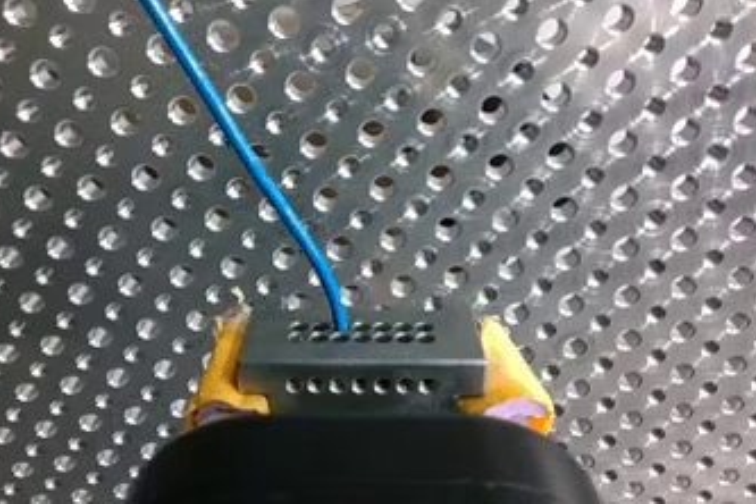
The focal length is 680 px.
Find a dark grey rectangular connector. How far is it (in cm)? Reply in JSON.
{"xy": [398, 366], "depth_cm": 11.2}
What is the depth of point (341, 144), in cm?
23.1
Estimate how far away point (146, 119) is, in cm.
22.9
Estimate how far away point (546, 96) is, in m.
0.224
